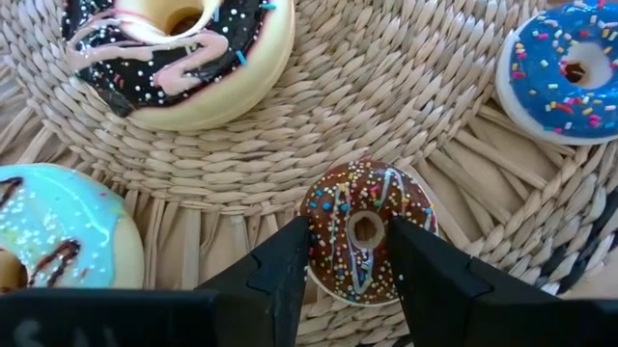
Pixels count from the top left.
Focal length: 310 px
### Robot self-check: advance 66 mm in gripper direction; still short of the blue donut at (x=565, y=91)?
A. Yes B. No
B. No

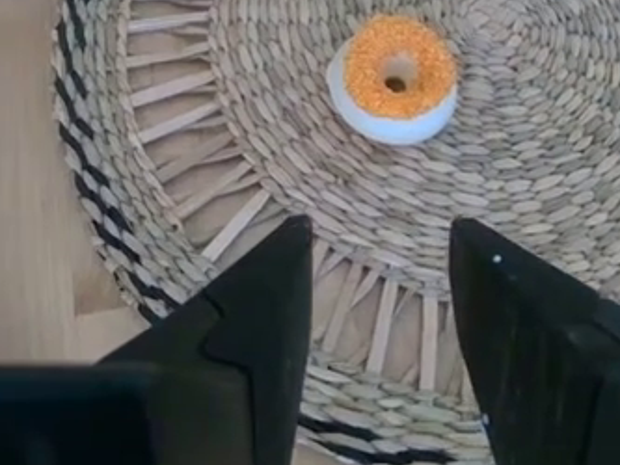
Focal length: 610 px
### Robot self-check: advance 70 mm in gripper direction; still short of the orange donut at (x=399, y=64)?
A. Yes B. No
A. Yes

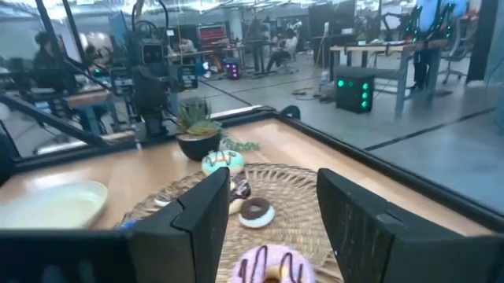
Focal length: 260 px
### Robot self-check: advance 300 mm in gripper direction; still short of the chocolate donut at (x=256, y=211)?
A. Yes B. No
B. No

